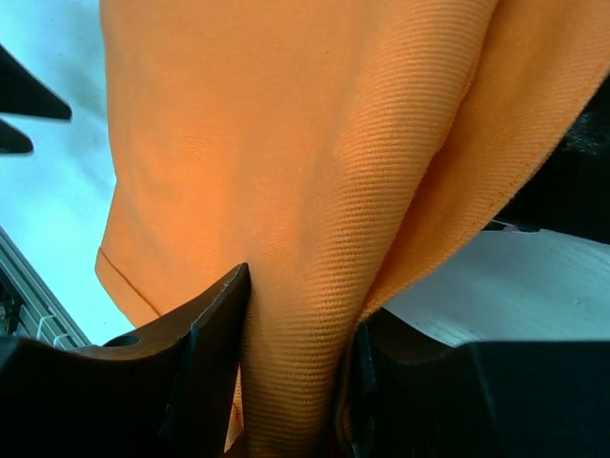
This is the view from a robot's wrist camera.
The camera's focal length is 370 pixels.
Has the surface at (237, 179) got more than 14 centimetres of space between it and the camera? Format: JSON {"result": true}
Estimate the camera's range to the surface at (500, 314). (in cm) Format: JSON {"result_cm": 18.3}
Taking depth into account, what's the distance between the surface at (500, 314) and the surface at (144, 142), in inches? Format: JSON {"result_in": 8.6}
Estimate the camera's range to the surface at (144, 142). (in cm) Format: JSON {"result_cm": 22.1}
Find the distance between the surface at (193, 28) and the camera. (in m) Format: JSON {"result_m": 0.187}
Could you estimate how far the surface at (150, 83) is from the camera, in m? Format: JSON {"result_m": 0.210}
